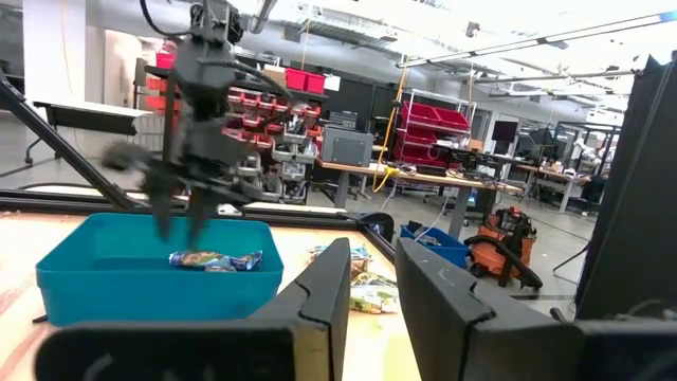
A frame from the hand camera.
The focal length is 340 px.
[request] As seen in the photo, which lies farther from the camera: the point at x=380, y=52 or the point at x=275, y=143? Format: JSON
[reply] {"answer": "point at x=380, y=52"}
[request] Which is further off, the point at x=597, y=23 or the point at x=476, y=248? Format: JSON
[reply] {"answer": "point at x=597, y=23"}
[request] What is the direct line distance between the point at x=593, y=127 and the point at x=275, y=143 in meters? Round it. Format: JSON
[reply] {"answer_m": 5.3}
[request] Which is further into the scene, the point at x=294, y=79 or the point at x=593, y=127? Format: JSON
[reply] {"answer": "point at x=593, y=127"}
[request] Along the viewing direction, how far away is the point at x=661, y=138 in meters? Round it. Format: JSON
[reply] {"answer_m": 1.8}
